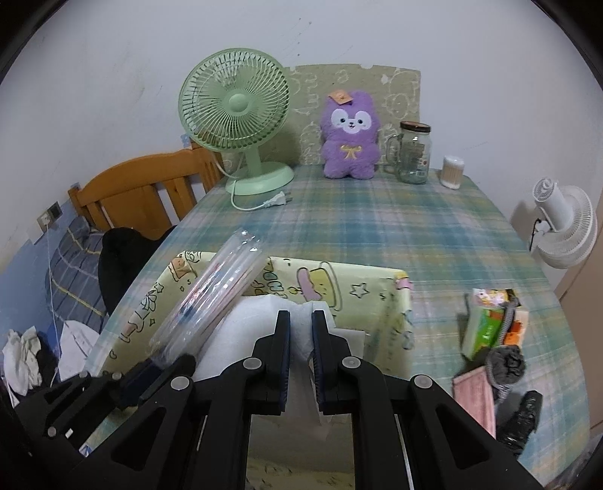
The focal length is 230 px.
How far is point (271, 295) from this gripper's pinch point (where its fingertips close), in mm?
31

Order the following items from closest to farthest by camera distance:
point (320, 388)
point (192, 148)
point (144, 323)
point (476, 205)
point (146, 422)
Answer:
point (146, 422) < point (320, 388) < point (144, 323) < point (476, 205) < point (192, 148)

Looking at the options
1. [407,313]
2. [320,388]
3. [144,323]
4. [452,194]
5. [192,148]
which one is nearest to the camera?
[320,388]

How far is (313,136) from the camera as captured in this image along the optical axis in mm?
556

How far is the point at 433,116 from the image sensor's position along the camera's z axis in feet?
1.477

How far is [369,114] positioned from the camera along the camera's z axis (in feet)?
1.455

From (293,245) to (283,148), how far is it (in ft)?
1.236

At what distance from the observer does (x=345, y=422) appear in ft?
0.508

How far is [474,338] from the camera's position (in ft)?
0.563

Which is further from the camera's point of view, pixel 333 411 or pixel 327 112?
pixel 327 112

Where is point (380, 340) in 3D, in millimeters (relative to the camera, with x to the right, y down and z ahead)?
(61, 60, 161)

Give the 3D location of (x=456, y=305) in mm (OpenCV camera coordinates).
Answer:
(191, 56, 233)

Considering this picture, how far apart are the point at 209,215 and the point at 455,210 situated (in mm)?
509

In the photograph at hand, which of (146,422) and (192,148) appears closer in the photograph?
(146,422)

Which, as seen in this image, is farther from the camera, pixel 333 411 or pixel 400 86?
pixel 400 86

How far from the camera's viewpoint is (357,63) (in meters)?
0.402

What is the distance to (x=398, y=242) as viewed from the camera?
33.1 centimetres

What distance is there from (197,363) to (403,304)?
13.5 cm

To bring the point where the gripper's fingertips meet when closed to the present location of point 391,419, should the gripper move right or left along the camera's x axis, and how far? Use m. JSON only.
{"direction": "right", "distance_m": 0.025}

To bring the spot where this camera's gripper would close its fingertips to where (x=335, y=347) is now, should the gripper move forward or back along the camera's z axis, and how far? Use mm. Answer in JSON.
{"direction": "back", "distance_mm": 38}

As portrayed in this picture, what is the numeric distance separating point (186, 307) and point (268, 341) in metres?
0.066

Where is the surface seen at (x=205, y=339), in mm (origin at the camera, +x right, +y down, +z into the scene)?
(-59, 50, 132)

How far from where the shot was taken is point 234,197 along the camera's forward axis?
0.504m

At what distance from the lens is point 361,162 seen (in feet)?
1.572

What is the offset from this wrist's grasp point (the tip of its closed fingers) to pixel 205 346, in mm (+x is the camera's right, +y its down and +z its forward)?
(-60, 18, 1)

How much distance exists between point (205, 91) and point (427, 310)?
1.597ft

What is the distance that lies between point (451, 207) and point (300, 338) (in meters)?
0.441
